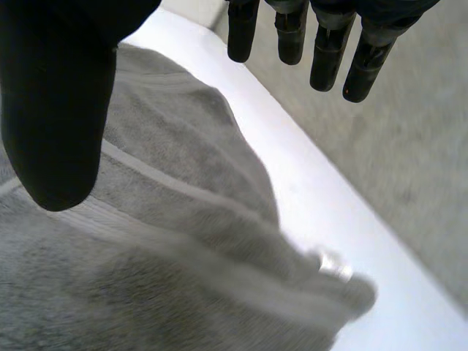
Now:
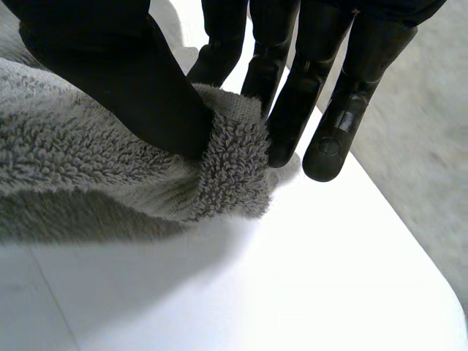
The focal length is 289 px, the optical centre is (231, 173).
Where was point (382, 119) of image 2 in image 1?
[448, 233]
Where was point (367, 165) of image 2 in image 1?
[439, 277]
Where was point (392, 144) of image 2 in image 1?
[464, 258]
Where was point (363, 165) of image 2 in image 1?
[435, 277]
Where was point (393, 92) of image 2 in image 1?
[456, 208]
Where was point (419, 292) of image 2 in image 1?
out of view
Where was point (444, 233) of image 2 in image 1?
out of view
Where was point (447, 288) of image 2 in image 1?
out of view
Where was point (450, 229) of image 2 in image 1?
out of view
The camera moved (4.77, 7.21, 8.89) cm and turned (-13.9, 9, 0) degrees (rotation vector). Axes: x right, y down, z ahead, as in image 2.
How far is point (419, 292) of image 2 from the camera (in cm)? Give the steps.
Match in image 1: out of view, so can't triangulate
Depth by eye ≈ 39.4 cm
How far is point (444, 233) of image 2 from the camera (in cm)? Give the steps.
Match in image 1: out of view, so can't triangulate
Depth by eye ≈ 50.5 cm
